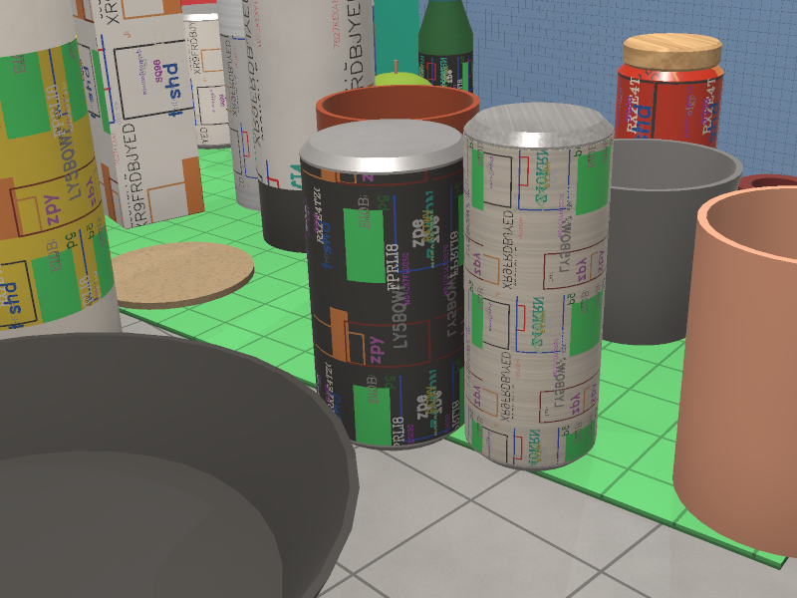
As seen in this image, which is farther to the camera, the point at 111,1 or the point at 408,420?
the point at 111,1

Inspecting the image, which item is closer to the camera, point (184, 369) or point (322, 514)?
point (322, 514)

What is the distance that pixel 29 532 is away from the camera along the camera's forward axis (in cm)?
36.1

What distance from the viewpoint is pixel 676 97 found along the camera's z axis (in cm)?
64.8

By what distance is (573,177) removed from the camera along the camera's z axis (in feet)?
1.11

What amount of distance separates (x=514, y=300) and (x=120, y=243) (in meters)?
0.36

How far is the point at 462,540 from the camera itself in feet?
1.17

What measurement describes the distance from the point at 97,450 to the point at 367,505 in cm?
11.7

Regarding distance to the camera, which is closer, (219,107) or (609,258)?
(609,258)

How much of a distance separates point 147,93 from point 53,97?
230 millimetres

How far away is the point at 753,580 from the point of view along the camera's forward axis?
331 millimetres

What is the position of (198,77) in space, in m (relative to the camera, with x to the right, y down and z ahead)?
(-0.162, -0.180, 0.813)

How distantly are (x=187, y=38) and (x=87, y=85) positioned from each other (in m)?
0.17

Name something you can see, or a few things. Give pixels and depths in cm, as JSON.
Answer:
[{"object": "coaster", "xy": [179, 274], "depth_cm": 57.6}]

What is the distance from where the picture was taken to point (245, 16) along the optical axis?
577 mm

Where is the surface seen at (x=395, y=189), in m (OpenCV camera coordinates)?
(-0.001, -0.039, 0.357)

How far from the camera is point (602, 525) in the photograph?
361 mm

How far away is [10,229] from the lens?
41.9 centimetres
